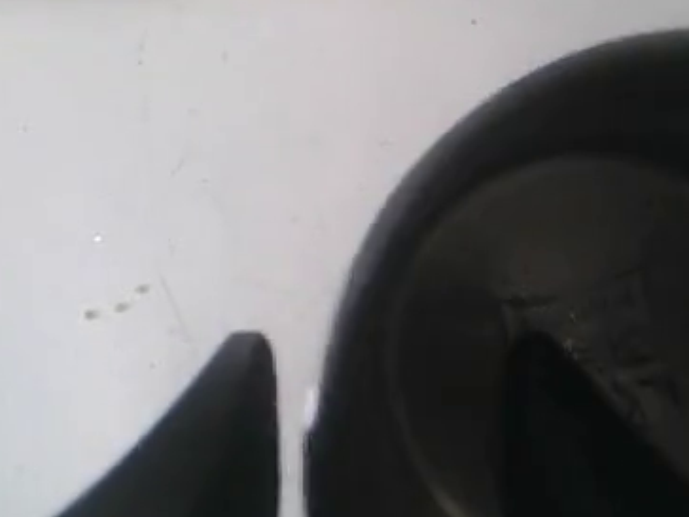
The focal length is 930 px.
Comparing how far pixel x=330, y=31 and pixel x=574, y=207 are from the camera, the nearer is pixel x=574, y=207.
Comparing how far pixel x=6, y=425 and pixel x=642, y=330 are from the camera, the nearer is pixel x=642, y=330.
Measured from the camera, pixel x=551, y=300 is 15.4 cm away.
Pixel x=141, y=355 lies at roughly 17.7 cm from the camera.
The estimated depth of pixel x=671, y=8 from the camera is 17.4 cm.
